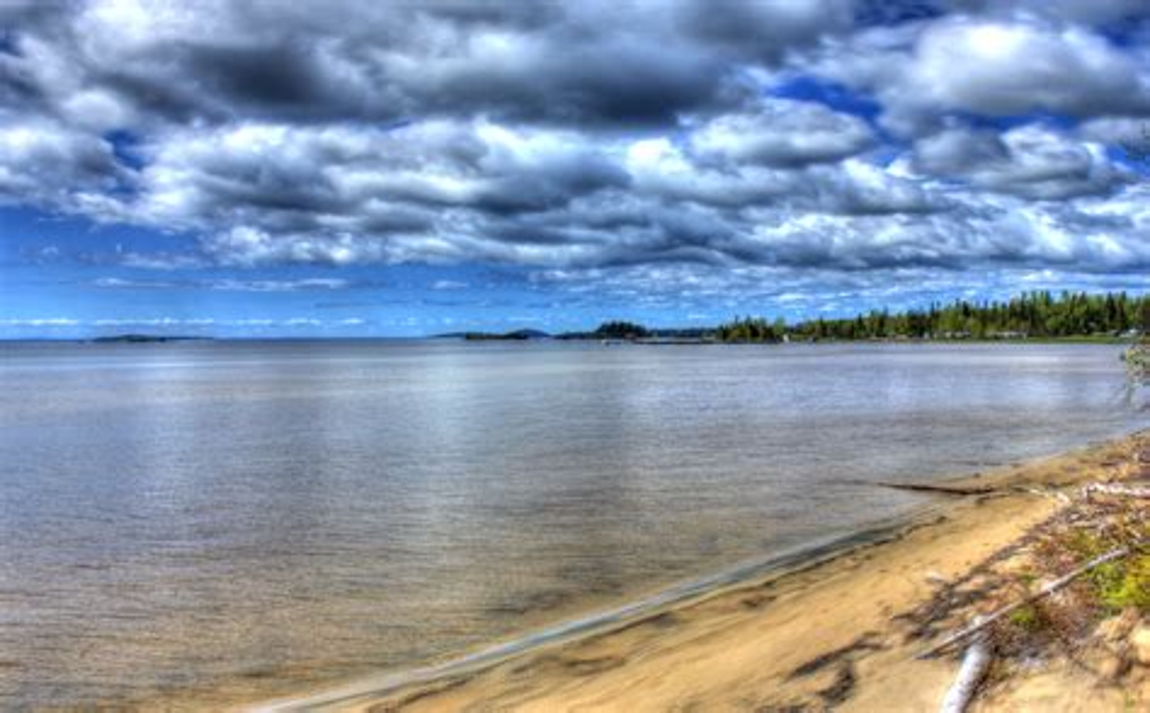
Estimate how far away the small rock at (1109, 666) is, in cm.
659.8
